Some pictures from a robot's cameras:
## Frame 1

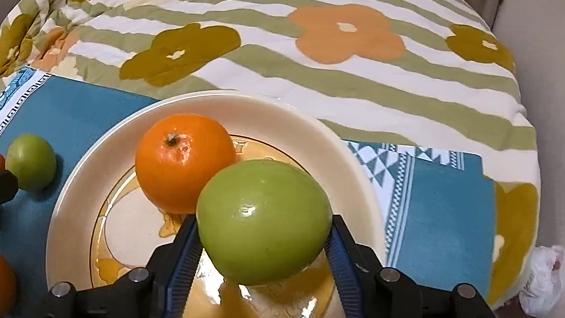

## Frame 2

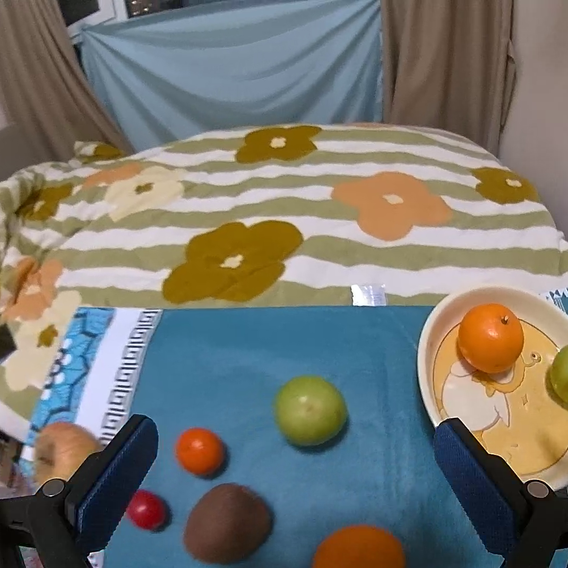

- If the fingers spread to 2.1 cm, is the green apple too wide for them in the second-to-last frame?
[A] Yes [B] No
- [A]
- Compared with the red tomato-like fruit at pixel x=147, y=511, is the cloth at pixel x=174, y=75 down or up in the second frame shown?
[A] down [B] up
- [B]
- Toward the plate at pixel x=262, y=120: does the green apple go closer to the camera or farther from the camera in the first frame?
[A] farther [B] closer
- [A]
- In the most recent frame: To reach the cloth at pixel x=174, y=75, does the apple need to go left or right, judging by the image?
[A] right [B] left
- [B]
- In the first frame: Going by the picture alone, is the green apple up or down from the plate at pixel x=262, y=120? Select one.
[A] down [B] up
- [A]
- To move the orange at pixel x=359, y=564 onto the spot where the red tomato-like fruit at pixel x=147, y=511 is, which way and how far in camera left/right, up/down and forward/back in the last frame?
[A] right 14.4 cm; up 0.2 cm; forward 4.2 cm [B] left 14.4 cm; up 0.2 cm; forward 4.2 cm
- [B]
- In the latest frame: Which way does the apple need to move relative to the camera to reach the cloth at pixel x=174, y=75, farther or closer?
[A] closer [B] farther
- [B]
